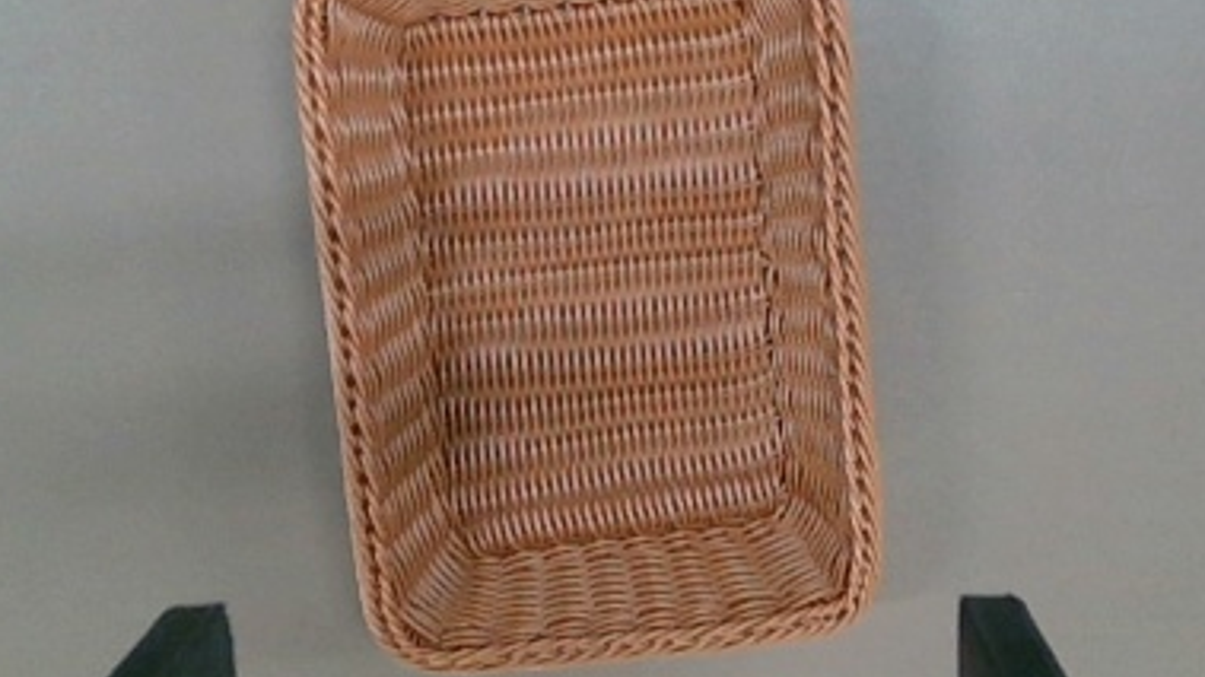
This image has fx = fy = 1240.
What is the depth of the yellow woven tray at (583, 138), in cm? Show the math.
Physical span ≈ 24.1 cm
Edge pixels: (328, 318), (860, 264)
Span in the image = √((860 - 328)² + (318 - 264)²) = 535 px
Depth = focal length × physical span / span in the image = 1240 × 24.1 / 535 = 55.9 cm
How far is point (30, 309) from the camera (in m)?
0.618
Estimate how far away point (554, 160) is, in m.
0.606
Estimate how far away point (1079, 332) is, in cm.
62.0
